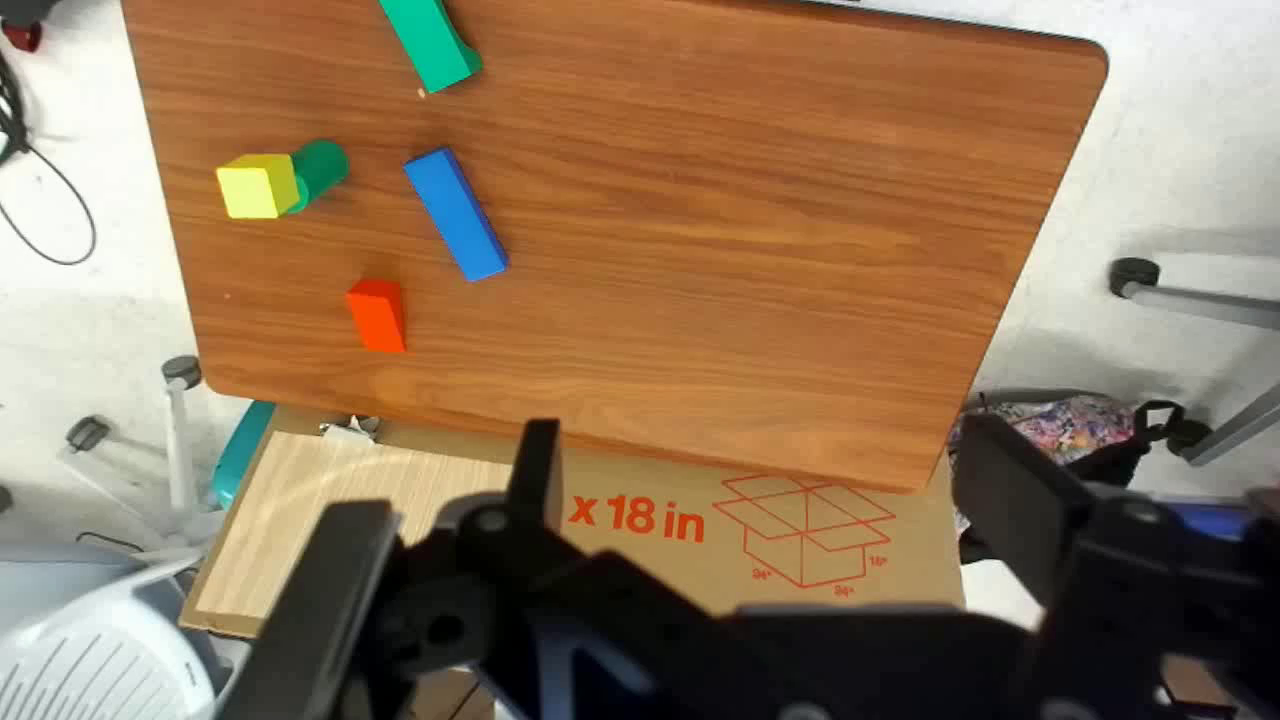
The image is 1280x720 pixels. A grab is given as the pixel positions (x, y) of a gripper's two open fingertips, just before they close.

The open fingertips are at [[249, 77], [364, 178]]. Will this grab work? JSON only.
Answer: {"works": false, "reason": "misses"}

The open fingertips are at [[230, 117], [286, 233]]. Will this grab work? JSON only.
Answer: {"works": true}

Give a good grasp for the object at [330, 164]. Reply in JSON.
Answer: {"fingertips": [[218, 132], [333, 221]]}

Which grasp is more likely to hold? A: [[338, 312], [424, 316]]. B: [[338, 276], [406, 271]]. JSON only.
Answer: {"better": "A", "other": "slips"}

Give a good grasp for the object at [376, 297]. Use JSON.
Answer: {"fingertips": [[341, 315], [423, 311]]}

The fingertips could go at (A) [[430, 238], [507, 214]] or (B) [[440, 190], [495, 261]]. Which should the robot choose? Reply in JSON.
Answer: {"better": "A", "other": "too_narrow"}

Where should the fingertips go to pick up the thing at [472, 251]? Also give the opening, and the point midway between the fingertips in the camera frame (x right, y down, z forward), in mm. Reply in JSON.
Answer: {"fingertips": [[428, 224], [494, 200]], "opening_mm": 53, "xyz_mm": [-124, -103, 503]}

